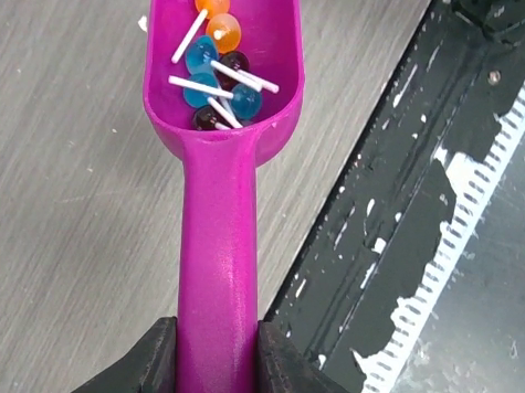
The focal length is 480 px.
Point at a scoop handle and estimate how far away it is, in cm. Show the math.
Pixel: (217, 311)
Edges: (177, 330), (257, 332)
Size in pixels = sqrt((257 - 177)^2 + (332 - 330)^2) = 80 px
Real size: about 2.2 cm
Depth = focal length * real size / size in pixels = 480 * 2.2 / 80 = 13.2 cm
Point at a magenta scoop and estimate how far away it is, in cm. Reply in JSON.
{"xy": [220, 155], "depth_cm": 14.9}
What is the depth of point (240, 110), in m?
0.18
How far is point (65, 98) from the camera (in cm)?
35.1
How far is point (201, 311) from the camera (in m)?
0.13
